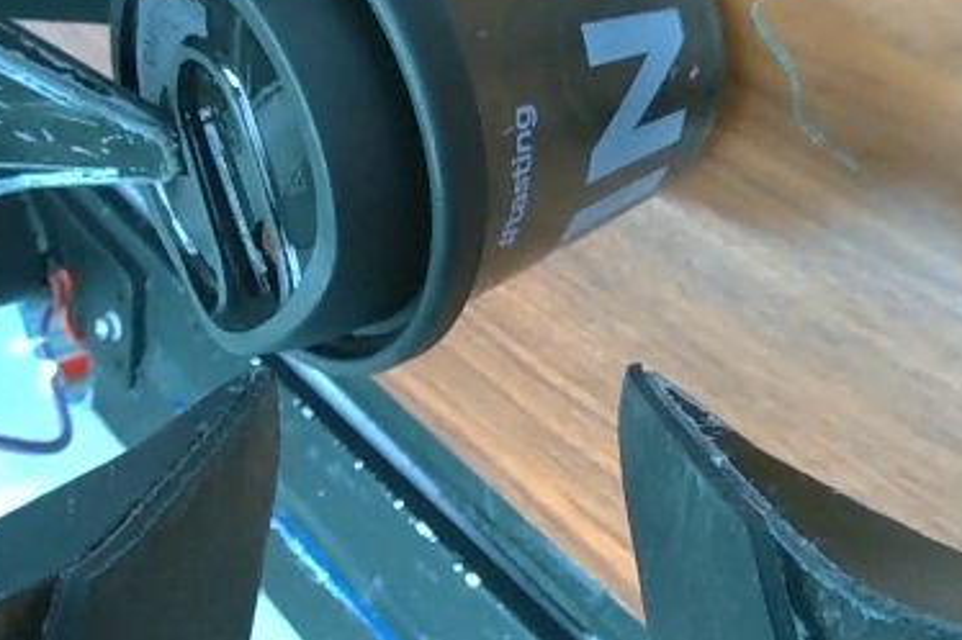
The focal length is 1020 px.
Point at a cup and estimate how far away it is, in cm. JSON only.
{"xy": [415, 80], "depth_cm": 13.9}
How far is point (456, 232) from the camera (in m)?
0.146
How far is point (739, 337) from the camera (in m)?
0.231
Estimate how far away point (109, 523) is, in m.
0.089
